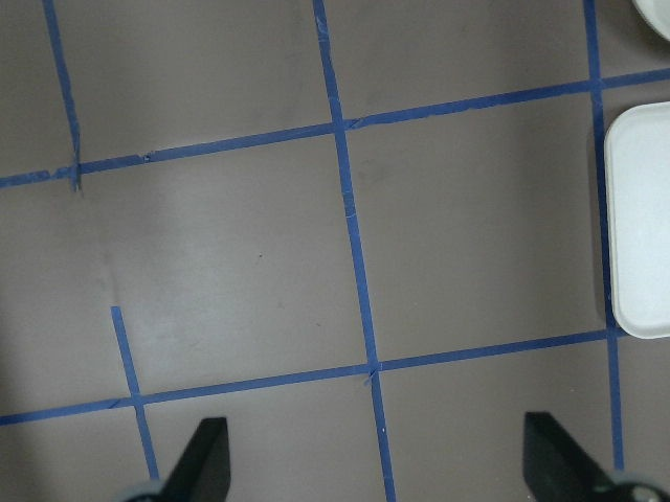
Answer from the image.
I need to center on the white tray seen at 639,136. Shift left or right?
Right.

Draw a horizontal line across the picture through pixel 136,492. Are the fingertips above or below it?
Above.

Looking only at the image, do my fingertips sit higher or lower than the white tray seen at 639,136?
Lower.

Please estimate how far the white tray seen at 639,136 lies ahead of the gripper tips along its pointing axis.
301 mm.

